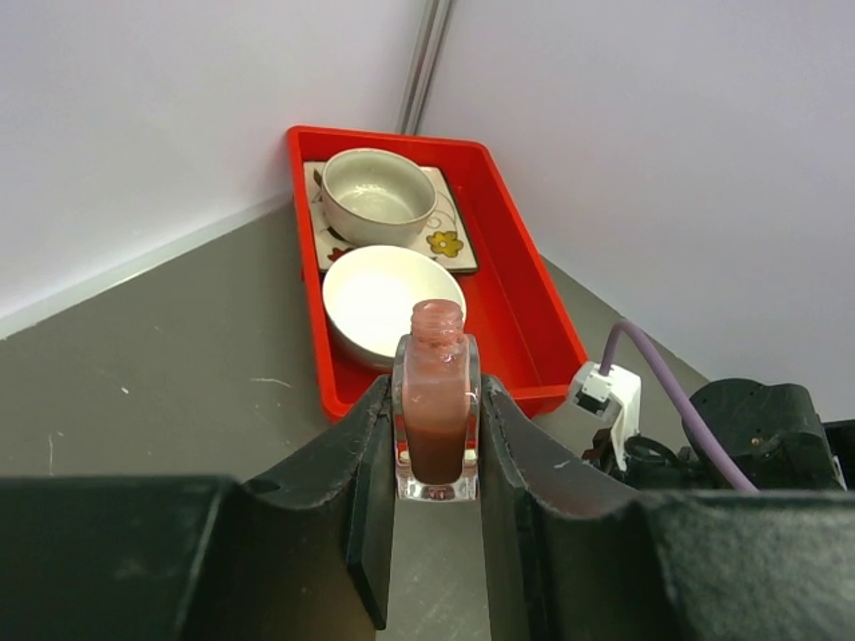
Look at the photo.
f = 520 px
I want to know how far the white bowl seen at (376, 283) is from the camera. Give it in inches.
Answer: Approx. 23.5 inches
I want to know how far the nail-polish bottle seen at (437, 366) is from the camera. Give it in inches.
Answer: Approx. 4.6 inches
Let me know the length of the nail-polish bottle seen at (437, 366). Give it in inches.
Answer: Approx. 1.9 inches
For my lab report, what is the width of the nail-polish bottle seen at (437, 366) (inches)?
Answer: Approx. 0.8 inches
